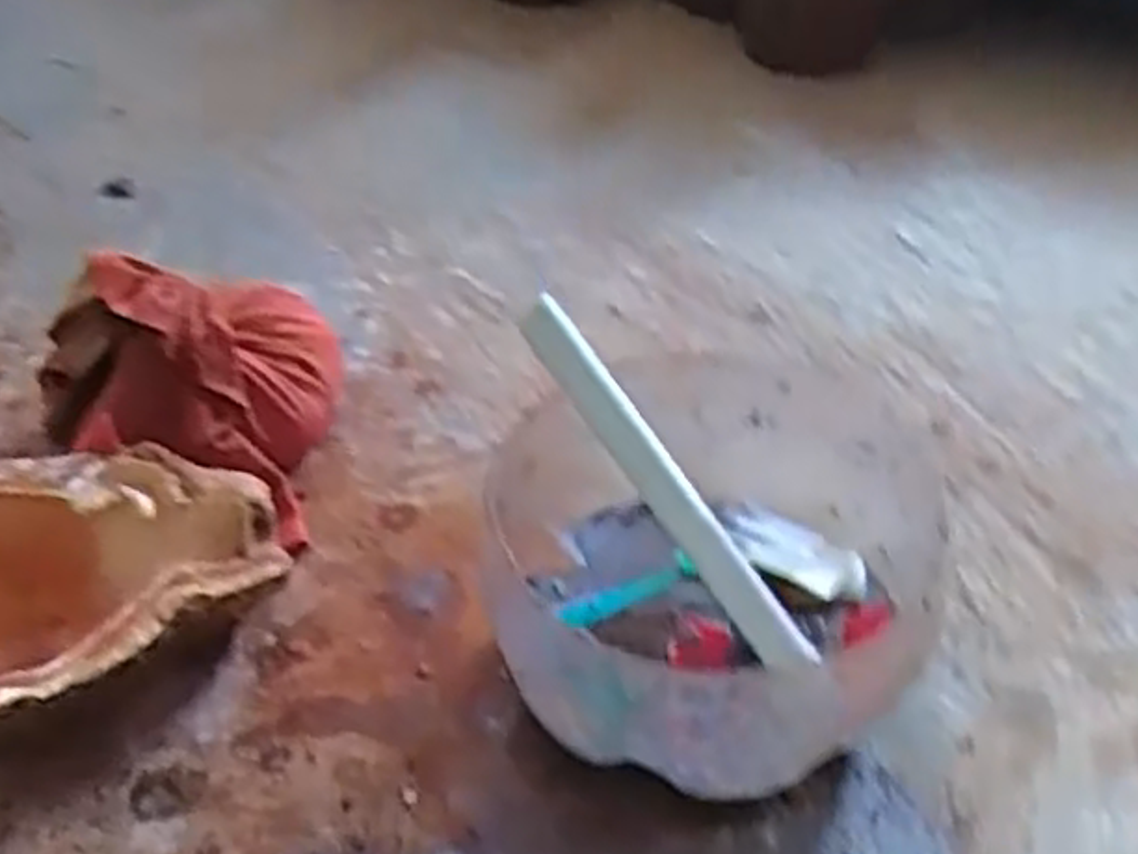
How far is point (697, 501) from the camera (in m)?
0.615
